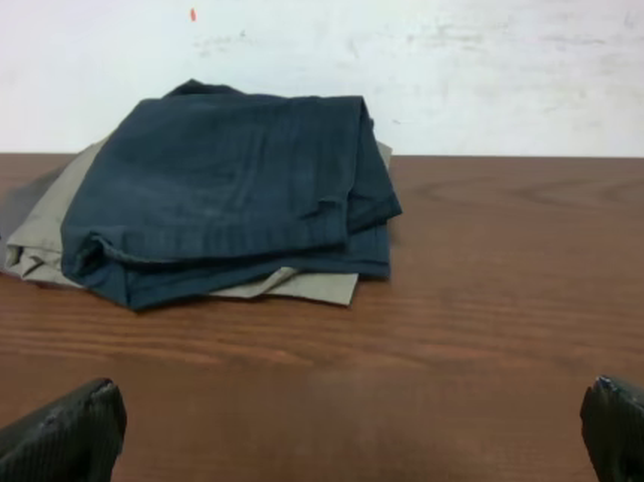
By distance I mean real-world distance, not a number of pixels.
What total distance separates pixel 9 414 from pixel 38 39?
45.6 centimetres

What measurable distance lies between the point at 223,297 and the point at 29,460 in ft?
1.027

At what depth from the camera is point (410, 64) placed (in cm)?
54.6

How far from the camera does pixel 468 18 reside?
51.3cm

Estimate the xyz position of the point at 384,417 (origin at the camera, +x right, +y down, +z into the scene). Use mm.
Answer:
(37, 103, 284)

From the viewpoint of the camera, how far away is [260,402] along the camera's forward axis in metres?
0.298

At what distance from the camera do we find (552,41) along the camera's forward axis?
516mm

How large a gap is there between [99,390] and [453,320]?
0.967 ft

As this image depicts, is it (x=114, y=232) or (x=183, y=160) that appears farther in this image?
(x=183, y=160)

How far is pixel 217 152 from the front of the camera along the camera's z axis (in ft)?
1.448

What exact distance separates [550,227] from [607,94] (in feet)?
0.707

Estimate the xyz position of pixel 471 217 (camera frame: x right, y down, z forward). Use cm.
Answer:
(14.9, -2.4, 47.3)

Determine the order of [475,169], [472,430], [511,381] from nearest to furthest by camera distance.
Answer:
[472,430] < [511,381] < [475,169]

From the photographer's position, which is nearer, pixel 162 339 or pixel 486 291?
pixel 162 339

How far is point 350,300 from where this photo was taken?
36.4cm

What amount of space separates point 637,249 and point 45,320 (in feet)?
1.606

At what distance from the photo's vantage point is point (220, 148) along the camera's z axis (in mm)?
447

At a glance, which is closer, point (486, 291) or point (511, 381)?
point (511, 381)

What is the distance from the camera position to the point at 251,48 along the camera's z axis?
555 mm

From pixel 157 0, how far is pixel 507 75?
0.400 metres

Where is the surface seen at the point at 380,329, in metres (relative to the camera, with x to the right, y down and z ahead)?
(0.042, 0.063, 0.346)

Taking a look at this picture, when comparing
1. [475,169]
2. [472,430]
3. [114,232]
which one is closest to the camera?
[472,430]

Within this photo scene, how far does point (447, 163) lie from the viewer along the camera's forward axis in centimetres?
57.9
